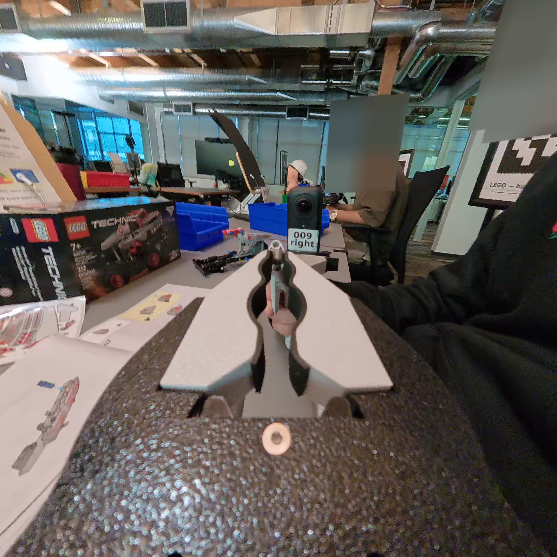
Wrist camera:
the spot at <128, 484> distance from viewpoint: 43 mm
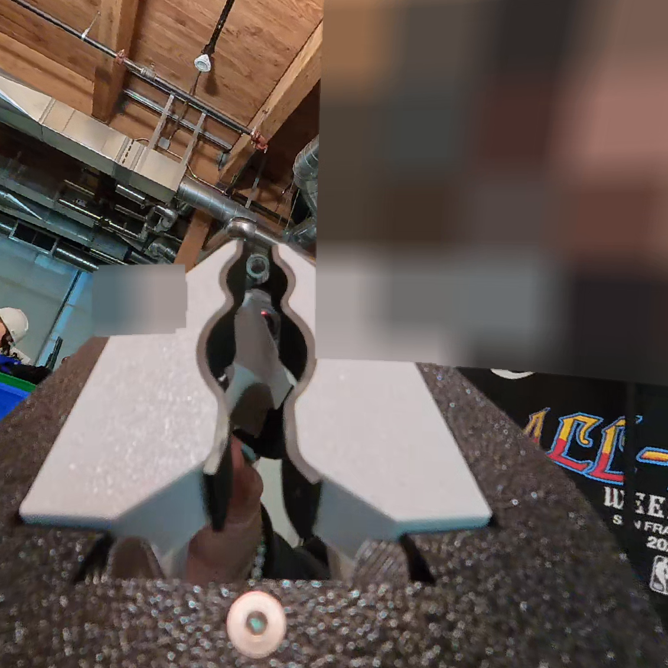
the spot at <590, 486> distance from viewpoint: 299 mm
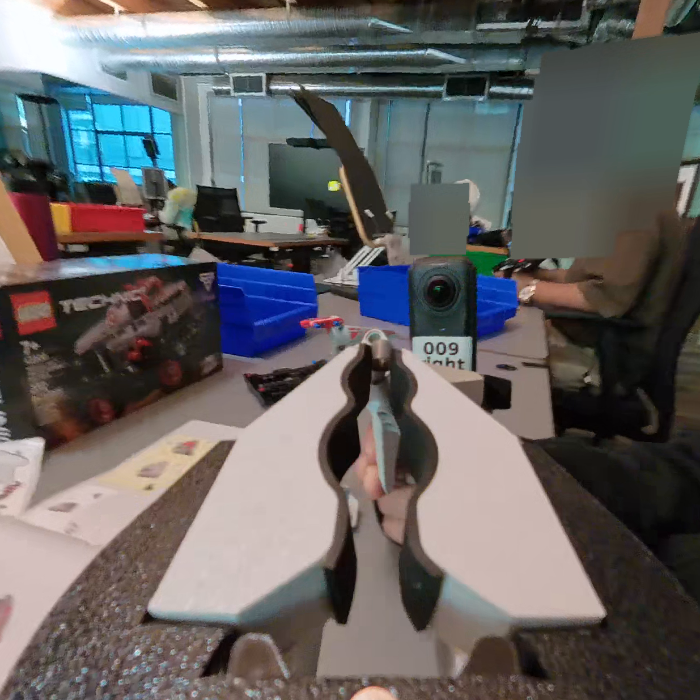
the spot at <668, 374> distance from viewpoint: 1137 mm
